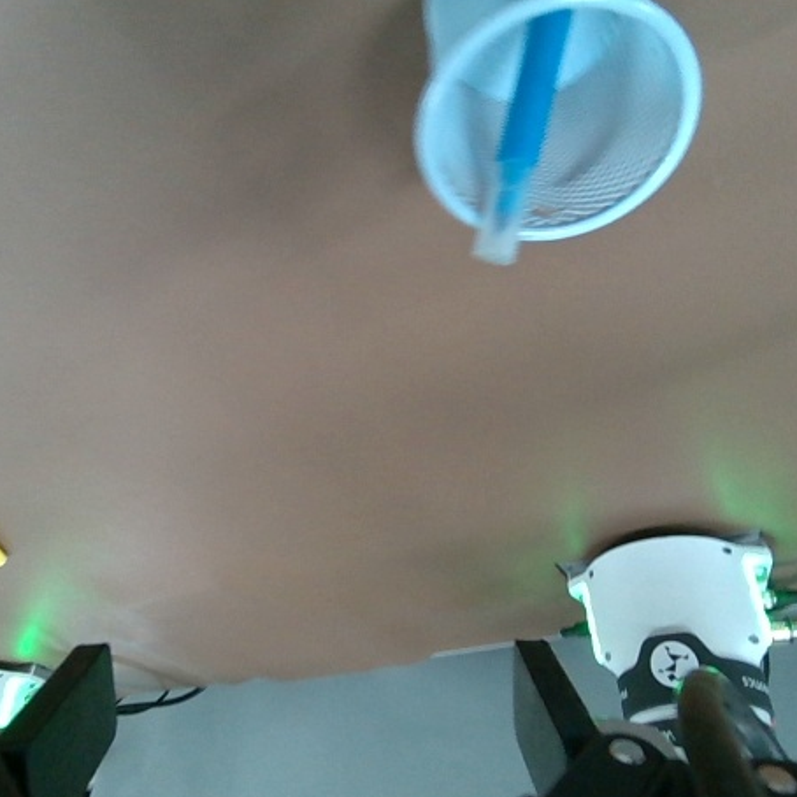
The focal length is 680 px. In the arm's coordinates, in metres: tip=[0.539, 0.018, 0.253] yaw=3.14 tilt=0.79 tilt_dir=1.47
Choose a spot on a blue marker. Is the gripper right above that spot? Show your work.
Blue marker: pixel (527, 113)
Going straight down, the gripper lands at: (378, 110)
Error right in the image ≈ 0.058 m
Error up in the image ≈ 0.038 m
Image right, in the arm's axes = (cos(yaw), sin(yaw)) = (cos(3.14), sin(3.14)) = (-1.000, 0.002)
Image up, in the arm's axes = (-sin(yaw), cos(yaw)) = (-0.002, -1.000)
Move = error right × image right + error up × image up = 0.058 × (-1.000, 0.002) + 0.038 × (-0.002, -1.000) = (-0.058, -0.038) m
New position = tip + move = (0.539, 0.018) + (-0.058, -0.038) = (0.481, -0.020) m
Distance to move = √((-0.058)² + (-0.038)²) = 0.069 m
Lined up (within 0.02 m)? 0.069 ≥ 0.02, so no
